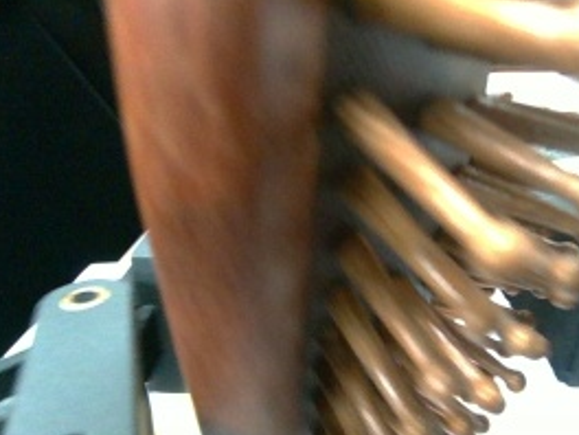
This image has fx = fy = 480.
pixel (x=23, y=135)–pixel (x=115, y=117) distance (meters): 0.22
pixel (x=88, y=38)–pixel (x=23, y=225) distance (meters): 0.47
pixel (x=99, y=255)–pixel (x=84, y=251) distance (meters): 0.04
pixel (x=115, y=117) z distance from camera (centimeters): 125
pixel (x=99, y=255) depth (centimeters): 121
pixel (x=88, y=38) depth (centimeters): 119
